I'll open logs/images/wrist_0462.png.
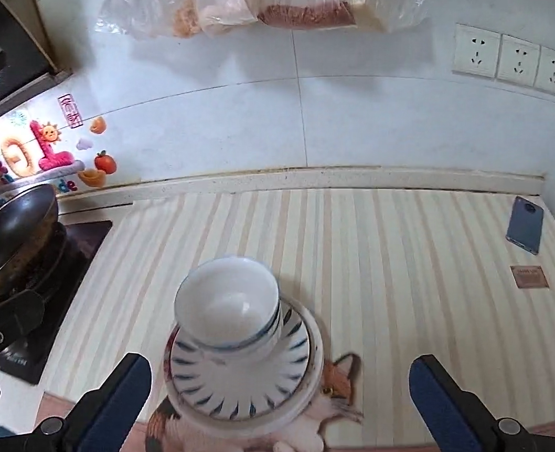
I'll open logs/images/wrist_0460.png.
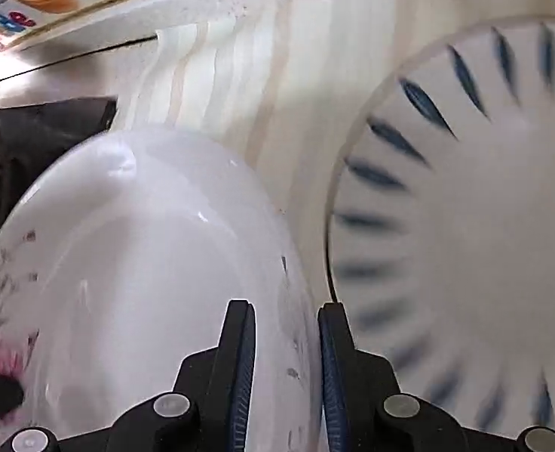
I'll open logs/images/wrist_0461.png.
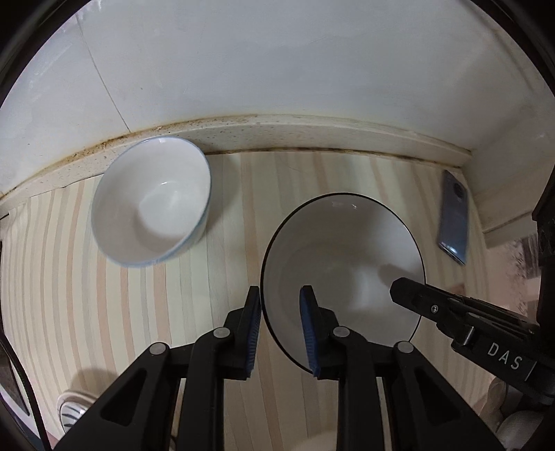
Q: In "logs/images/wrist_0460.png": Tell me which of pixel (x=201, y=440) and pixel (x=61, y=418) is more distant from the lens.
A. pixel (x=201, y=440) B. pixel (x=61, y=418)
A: B
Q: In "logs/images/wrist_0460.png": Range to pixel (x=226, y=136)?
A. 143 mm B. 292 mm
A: B
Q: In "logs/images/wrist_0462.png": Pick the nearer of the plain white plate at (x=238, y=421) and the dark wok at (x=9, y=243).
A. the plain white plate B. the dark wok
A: A
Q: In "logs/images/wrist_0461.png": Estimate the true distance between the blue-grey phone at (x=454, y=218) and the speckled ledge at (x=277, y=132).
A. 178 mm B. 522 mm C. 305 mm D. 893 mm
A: C
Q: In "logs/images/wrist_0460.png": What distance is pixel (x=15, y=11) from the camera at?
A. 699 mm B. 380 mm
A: B
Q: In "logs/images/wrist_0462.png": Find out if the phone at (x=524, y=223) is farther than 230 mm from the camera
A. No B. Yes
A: B
